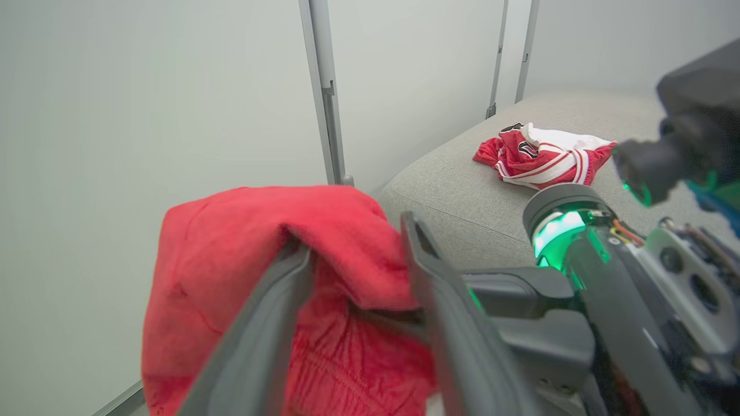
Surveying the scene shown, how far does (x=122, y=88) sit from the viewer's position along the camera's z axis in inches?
15.25

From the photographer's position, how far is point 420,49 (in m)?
0.889

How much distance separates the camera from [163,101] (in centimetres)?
43.0

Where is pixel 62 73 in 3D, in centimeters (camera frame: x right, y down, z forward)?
(-38.6, -15.8, 33.6)

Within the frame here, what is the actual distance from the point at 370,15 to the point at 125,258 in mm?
725

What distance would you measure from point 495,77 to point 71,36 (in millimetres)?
1540

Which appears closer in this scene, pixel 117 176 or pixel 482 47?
pixel 117 176

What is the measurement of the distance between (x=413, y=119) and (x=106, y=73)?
804mm

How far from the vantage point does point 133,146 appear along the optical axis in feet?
1.370

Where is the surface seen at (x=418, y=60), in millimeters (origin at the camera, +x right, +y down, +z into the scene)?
(162, -441, 903)

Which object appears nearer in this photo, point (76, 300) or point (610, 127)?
point (76, 300)

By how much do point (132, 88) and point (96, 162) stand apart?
0.383 ft

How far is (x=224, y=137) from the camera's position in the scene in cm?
51.8

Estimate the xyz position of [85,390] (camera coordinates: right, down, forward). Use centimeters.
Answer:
(-48.2, 32.8, 44.9)

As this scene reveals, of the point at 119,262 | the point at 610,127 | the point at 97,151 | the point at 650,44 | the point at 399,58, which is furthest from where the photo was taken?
the point at 650,44

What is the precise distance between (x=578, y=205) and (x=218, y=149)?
543 millimetres

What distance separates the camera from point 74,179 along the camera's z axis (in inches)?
14.80

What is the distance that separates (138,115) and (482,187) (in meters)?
0.545

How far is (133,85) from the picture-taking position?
0.396 meters

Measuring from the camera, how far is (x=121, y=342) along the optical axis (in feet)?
1.565

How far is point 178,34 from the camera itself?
1.374 ft

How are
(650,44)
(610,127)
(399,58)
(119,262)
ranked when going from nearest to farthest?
(119,262)
(610,127)
(399,58)
(650,44)

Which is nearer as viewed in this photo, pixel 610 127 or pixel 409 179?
pixel 409 179
